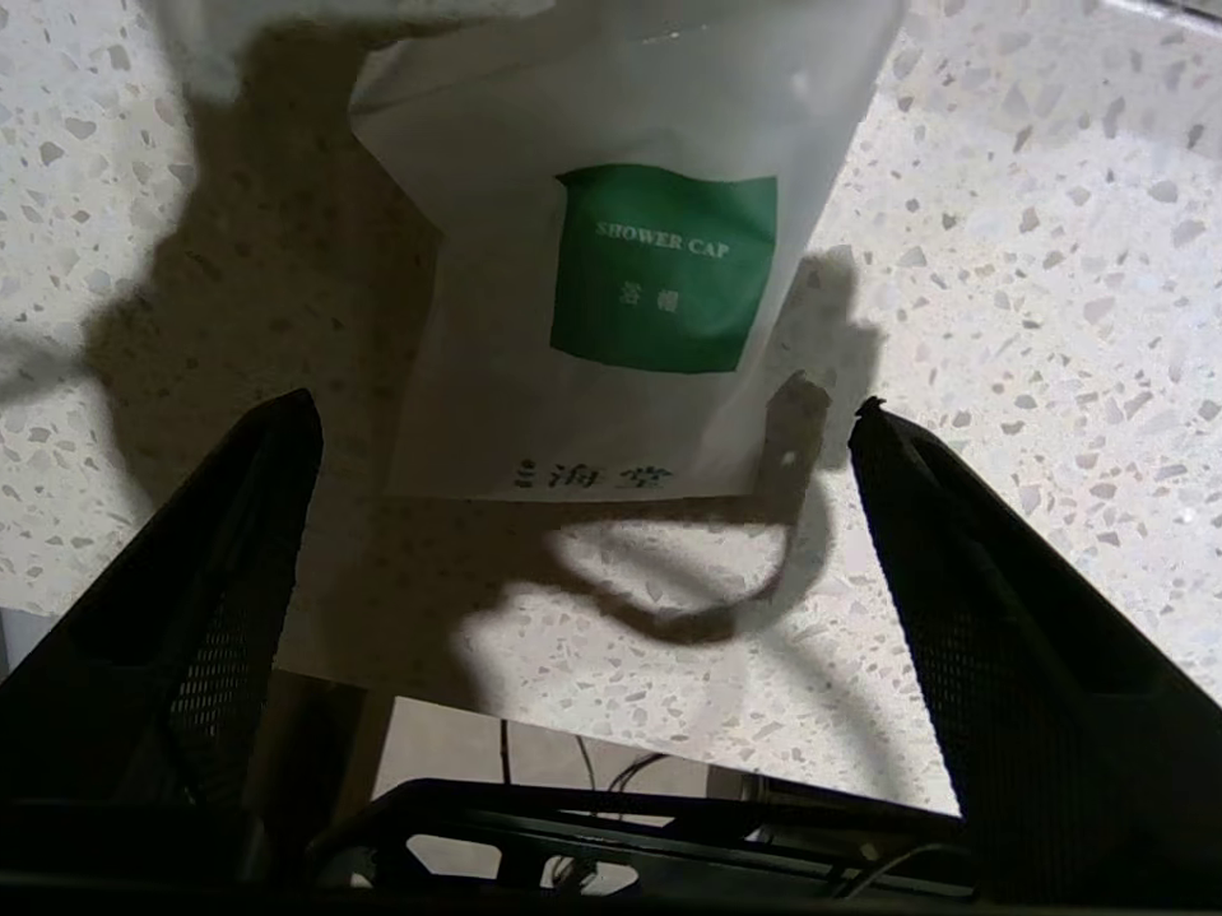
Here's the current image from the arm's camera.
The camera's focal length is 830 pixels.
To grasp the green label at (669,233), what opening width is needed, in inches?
I'd put it at 1.1 in.

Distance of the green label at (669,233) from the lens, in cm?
That's 10.7 cm.

